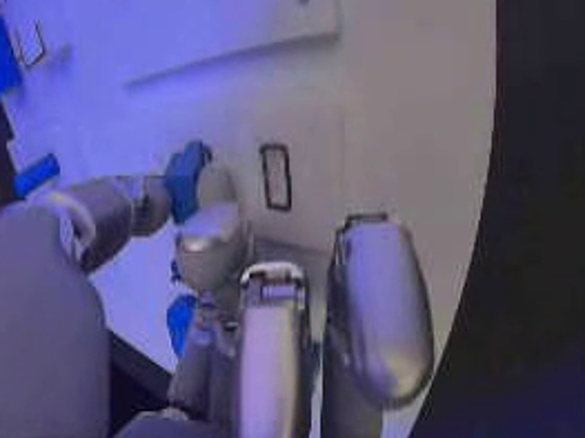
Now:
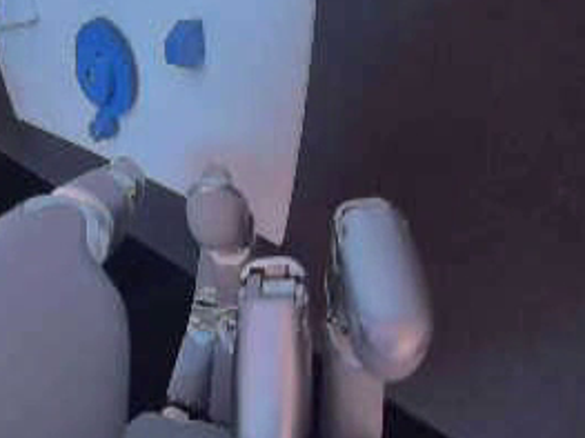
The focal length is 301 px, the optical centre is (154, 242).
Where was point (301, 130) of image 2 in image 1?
[406, 428]
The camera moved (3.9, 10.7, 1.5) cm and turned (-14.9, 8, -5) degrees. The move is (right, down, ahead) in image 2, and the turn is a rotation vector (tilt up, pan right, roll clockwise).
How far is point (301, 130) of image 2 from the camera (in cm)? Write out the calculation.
In image 1: (406, 428)
Lens distortion: too large to triangulate
Depth ≈ 14.3 cm
